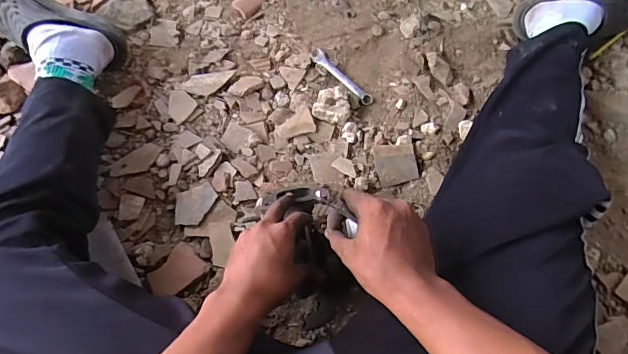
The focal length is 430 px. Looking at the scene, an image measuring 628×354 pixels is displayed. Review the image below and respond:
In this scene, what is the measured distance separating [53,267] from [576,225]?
56.5cm

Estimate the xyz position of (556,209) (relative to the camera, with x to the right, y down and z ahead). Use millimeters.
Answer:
(265, 35, 471)

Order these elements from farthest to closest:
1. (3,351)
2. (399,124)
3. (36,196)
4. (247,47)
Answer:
(247,47), (399,124), (36,196), (3,351)

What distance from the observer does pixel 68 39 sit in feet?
2.295

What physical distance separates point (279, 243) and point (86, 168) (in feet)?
1.079

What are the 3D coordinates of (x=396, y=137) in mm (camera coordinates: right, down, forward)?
(142, -68, 736)

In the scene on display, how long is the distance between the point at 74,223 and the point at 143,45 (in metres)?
0.430

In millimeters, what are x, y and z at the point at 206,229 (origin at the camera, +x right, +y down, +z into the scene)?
(-159, 77, 639)

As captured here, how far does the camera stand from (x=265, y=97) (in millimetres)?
790

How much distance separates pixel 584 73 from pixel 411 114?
351 millimetres

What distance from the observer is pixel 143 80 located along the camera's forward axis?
0.781 m

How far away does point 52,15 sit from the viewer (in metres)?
0.723

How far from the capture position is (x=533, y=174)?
509 mm

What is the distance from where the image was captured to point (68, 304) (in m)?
0.419

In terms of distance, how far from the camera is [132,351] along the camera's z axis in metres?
0.409

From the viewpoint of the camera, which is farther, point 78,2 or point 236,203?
point 78,2

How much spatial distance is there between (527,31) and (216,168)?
24.77 inches

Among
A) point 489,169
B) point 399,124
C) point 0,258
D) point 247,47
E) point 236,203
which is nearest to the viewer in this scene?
point 0,258

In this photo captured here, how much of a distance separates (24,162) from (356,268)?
439 mm

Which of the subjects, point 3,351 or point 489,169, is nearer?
point 3,351

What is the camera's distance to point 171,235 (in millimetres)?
651

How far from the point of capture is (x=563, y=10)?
78.0 centimetres

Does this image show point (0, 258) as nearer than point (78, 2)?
Yes
